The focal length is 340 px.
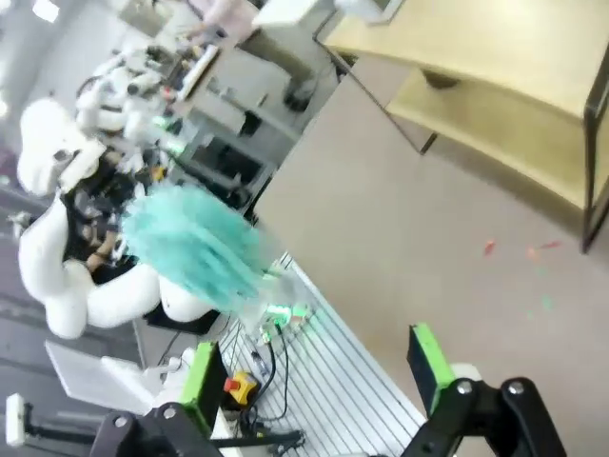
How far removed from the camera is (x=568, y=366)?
374mm

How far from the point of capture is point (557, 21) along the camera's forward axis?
0.213 metres

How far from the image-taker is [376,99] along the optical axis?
2.752 ft

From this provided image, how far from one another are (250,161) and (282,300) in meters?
1.961

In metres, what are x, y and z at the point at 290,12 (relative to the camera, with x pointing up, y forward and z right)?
(1.079, 1.422, -0.071)

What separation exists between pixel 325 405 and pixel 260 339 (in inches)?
11.79

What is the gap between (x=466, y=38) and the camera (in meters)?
0.283

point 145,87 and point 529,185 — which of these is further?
point 145,87

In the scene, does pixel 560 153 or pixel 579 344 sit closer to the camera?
pixel 560 153

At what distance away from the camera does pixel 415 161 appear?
2.292ft

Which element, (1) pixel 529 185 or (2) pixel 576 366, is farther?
(1) pixel 529 185

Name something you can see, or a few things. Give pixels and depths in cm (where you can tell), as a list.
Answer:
- duster [195,248]
- scraps [490,248]: 53.0 cm
- shelf [495,86]: 25.3 cm

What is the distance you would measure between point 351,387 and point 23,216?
217.2 centimetres

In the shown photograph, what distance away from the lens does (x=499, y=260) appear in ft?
1.682

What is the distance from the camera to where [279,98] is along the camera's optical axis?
3.015 meters

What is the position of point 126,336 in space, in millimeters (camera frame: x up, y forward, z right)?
(-1073, 3177, -1896)

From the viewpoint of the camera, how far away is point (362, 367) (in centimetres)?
77.9

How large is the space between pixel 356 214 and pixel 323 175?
176 millimetres
